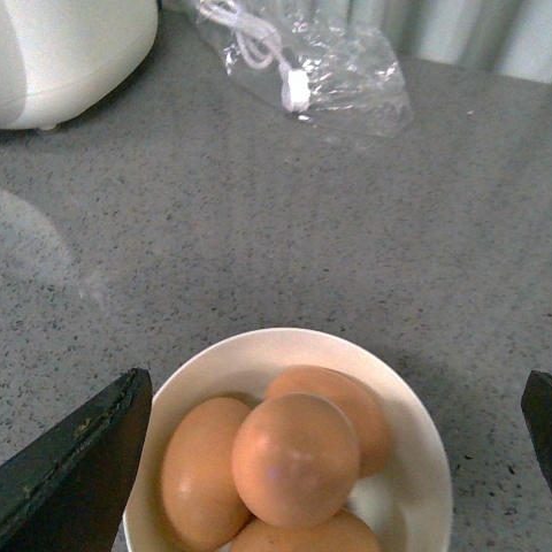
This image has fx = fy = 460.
Prompt: aligned with the round white bowl at [405, 500] within 5 centimetres?
Response: no

Prompt: Tell me whether the smooth orange-brown egg at [296, 445] is above or below the gripper axis in the wrist view, and how far. In cm, please. Don't use digits.
Response: down by four centimetres

Prompt: how far forward along the approach axis is the smooth orange-brown egg at [296, 445] relative to the finger tips
In cm, please. Don't use digits.
Response: two centimetres

